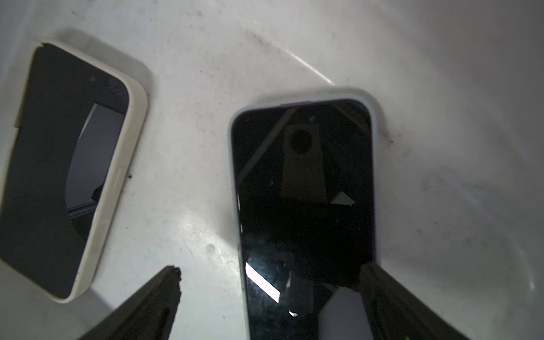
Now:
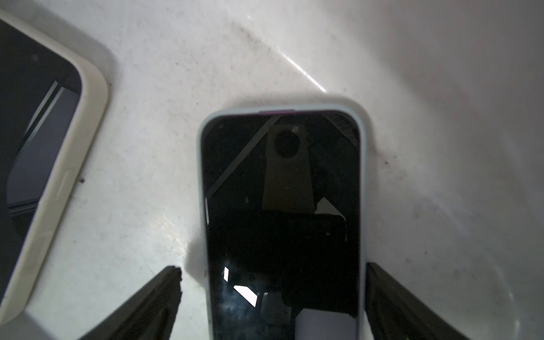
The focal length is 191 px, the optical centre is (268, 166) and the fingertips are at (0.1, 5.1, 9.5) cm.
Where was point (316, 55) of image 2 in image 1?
[320, 51]
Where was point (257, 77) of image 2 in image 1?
[270, 75]
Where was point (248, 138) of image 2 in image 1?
[270, 128]
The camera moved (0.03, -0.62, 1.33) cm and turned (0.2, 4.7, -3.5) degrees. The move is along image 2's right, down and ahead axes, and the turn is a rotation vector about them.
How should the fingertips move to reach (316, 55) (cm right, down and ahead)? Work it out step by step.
Match in image 1: (320, 51)
Lens distortion: small
Corrected for the turn = (320, 51) rotated by (-0.2, -4.7, 3.5) degrees = (310, 57)
Parallax in x = 310 - 316 = -6 px, too small to triangulate
Depth ~ 8.2 cm
Right of the camera ~ 2.1 cm
Down from the camera ~ -4.4 cm
Offset = (right, down, depth) - fingertips = (2.1, -4.4, 8.2) - (0.1, 5.1, 9.5) = (2.0, -9.5, -1.3) cm
Between the fingers? no
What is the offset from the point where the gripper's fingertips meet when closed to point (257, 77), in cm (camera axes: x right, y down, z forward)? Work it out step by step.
Match in image 1: (270, 75)
Lens distortion: small
Corrected for the turn = (270, 75) rotated by (-0.2, -4.7, 3.5) degrees = (260, 76)
Parallax in x = 260 - 257 = 3 px, too small to triangulate
Depth ~ 8.8 cm
Right of the camera ~ -0.5 cm
Down from the camera ~ -3.8 cm
Offset = (right, down, depth) - fingertips = (-0.5, -3.8, 8.8) - (0.1, 5.1, 9.5) = (-0.6, -8.9, -0.7) cm
Between the fingers? no
